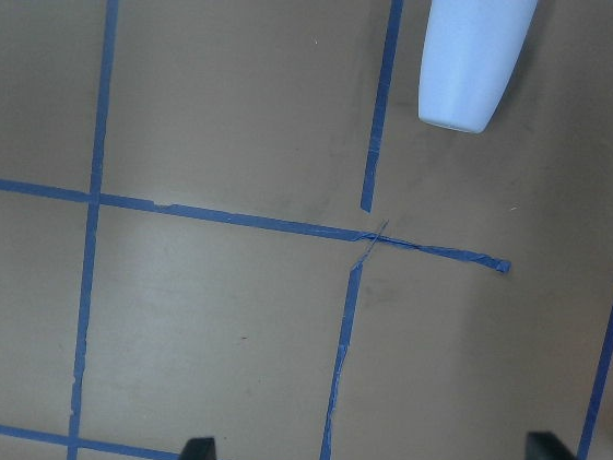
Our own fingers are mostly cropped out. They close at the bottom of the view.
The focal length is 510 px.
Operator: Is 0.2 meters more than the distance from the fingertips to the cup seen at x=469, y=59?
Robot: no
